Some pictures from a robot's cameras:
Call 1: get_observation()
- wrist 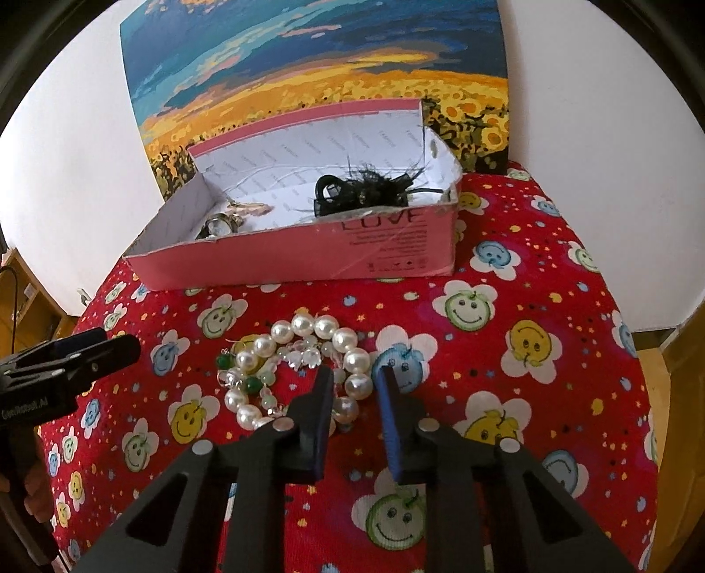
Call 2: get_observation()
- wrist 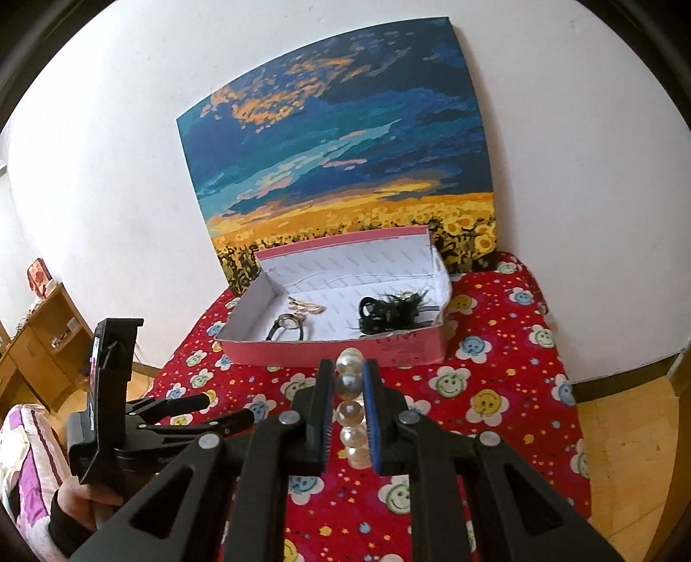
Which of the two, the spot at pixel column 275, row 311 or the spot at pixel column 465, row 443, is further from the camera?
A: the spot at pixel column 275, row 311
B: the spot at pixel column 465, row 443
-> A
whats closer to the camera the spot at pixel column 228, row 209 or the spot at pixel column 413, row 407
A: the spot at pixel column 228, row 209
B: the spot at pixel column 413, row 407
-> B
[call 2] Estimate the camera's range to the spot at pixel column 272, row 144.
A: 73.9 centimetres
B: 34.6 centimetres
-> B
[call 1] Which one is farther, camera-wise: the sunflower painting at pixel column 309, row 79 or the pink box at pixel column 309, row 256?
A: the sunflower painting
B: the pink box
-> A
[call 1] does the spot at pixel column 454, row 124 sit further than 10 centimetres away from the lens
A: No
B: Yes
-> B
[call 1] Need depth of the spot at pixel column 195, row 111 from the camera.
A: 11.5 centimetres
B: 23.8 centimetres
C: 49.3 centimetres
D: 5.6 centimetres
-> B
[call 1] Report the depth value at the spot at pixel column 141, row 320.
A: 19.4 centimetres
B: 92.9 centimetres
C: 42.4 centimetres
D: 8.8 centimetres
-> A
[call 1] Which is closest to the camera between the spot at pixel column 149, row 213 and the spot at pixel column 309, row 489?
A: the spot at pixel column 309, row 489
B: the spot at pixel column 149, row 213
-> A
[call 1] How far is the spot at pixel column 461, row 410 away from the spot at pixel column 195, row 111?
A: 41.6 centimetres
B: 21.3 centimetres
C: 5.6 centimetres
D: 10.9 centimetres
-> A
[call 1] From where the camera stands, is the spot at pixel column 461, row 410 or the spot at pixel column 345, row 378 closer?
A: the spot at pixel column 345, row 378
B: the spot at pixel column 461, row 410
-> B
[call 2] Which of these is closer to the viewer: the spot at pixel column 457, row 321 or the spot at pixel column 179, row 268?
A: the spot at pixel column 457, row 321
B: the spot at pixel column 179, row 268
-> A
